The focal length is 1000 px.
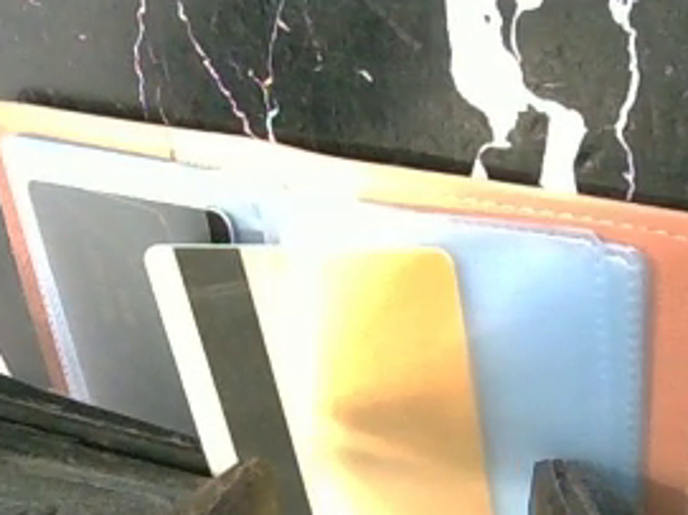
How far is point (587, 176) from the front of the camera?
131 mm

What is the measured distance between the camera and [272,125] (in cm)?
16.8

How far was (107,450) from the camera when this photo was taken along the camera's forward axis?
0.583ft

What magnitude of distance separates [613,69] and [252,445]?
0.317 ft

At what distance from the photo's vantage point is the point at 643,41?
120 millimetres

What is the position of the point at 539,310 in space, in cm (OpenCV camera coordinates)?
(2.7, 0.7, 13.7)

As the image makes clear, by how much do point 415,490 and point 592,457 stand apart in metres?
0.035

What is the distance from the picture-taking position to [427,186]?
0.481 ft

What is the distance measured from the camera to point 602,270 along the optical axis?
0.424 feet

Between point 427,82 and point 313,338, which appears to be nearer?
point 427,82

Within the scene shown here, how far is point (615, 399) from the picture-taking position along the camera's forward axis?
0.134 meters

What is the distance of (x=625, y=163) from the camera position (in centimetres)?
12.7

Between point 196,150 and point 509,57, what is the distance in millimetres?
62

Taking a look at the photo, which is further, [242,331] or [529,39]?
[242,331]

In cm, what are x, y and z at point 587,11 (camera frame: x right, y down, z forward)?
(3.0, -3.0, 12.3)

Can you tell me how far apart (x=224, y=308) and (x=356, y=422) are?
3.1 centimetres

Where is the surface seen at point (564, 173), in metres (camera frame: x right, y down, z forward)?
(0.030, -0.011, 0.134)

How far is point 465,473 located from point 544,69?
0.212 feet

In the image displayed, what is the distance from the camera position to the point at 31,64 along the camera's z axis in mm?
206
